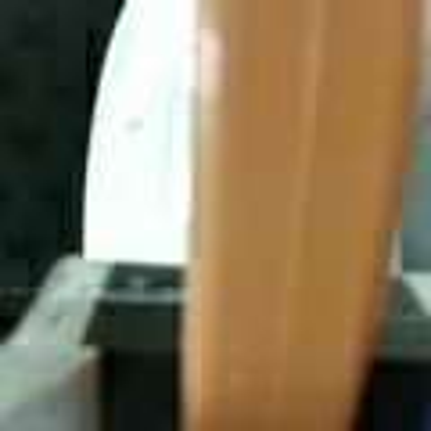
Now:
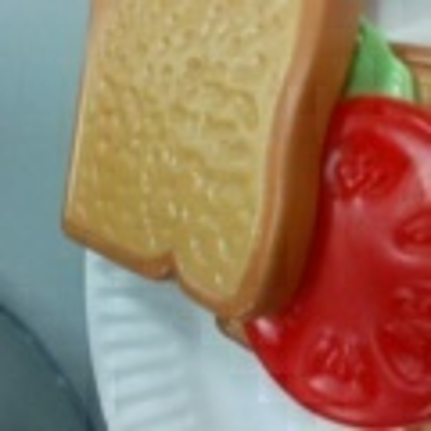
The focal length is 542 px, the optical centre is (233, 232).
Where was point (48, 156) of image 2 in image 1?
out of view
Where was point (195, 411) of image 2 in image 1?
out of view
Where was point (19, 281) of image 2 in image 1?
out of view
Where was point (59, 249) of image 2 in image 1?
out of view
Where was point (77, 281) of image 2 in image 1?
out of view
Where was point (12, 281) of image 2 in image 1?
out of view
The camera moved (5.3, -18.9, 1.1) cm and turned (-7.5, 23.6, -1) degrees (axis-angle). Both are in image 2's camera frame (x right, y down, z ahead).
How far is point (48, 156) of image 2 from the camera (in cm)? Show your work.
Match in image 1: out of view, so can't triangulate
Depth by eye ≈ 22.9 cm
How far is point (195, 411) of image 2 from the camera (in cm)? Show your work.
Match in image 1: out of view, so can't triangulate
Depth by eye ≈ 17.1 cm
